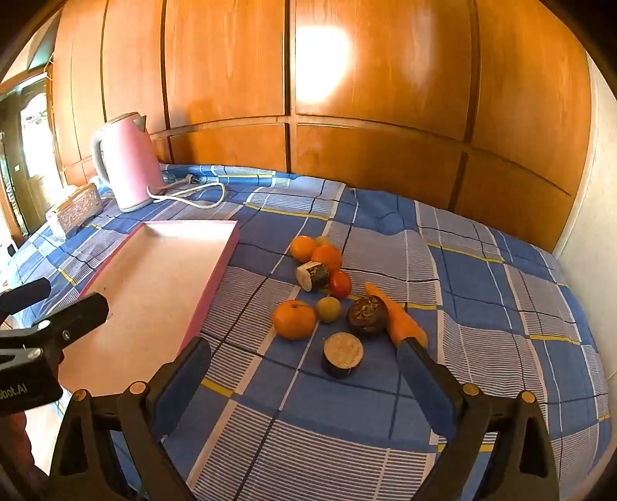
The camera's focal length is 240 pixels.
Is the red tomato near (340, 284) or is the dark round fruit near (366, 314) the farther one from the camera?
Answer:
The red tomato
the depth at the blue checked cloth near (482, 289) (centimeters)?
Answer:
About 27.7 centimeters
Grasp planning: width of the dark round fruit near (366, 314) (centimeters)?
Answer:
About 4.1 centimeters
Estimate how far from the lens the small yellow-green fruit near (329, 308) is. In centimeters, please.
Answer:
About 23.8 centimeters
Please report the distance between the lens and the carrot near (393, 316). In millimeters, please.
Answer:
About 224 millimeters
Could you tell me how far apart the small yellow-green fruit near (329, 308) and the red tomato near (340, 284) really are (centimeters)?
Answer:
About 3.7 centimeters
